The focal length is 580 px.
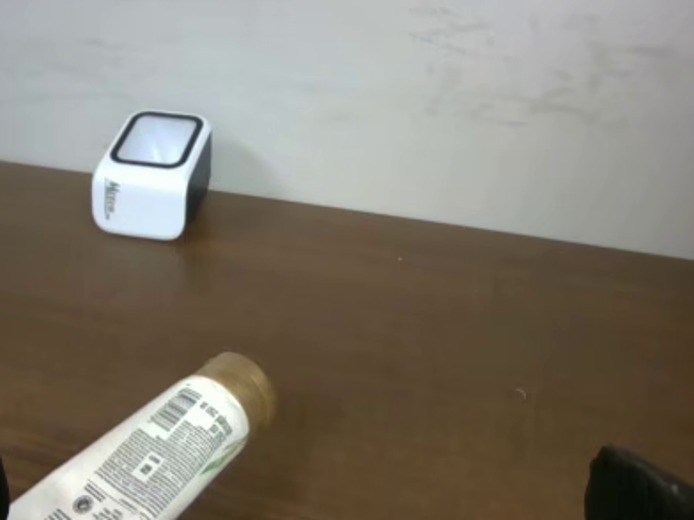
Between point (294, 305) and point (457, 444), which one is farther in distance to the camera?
point (294, 305)

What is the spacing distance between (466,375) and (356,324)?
0.089 metres

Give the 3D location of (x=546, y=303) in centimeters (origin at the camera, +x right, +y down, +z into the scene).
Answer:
(16.8, 3.7, 50.8)

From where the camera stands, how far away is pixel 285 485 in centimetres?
30.0

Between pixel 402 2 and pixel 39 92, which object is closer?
pixel 402 2

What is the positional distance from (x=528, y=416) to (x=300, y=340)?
0.160 metres

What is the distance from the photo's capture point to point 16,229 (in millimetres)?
514

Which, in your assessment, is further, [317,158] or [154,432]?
[317,158]

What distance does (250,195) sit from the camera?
643 mm

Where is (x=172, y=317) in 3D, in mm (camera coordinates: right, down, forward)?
(-132, 43, 422)

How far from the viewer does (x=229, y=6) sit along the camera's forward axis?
0.557 meters

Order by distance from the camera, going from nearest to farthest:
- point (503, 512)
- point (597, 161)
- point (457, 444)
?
1. point (503, 512)
2. point (457, 444)
3. point (597, 161)

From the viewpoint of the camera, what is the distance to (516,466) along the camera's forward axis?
1.101 ft

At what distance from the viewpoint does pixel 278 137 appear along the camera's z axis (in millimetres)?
611

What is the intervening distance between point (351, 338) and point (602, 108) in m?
0.341

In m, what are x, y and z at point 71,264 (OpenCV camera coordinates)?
(-0.236, 0.004, 0.471)

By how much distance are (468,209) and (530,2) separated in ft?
0.667

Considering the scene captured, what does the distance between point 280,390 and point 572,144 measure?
15.46 inches

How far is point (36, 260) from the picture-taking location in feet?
1.532

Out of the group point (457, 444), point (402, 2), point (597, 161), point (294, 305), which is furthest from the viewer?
point (597, 161)

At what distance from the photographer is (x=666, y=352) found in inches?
18.15

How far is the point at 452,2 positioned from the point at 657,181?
266 millimetres

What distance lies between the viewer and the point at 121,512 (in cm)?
23.1
